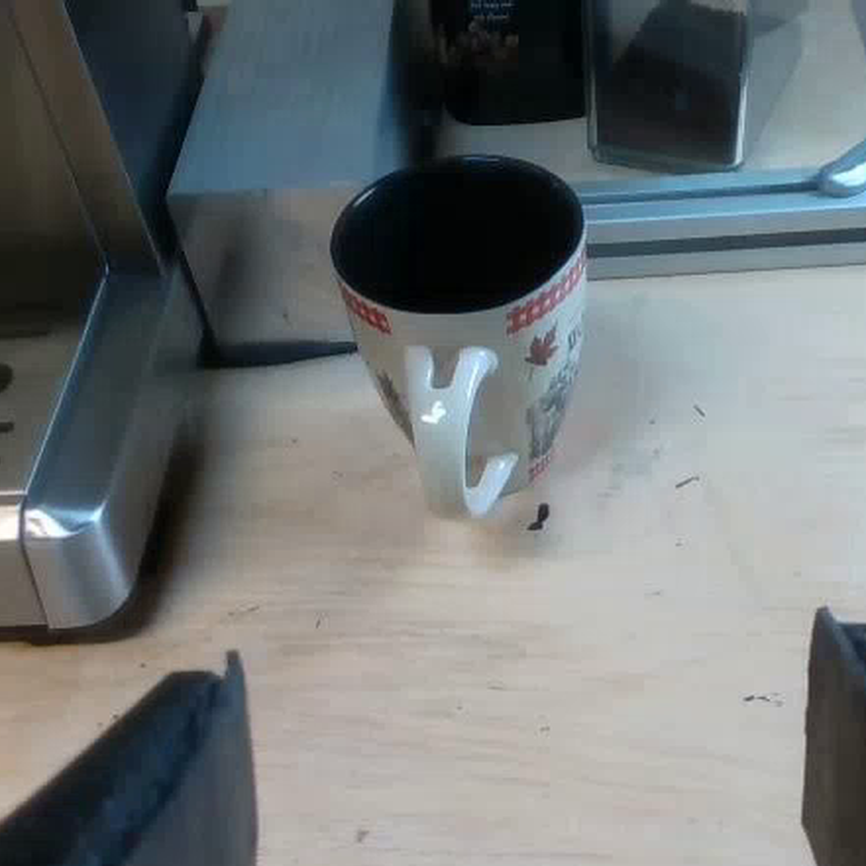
Find the white patterned mug in the image. Is the espresso machine at pixel (30, 328) to the right or left of it?
left
is a 100 mm opening between the fingers wide enough for the white patterned mug? True or false?
true
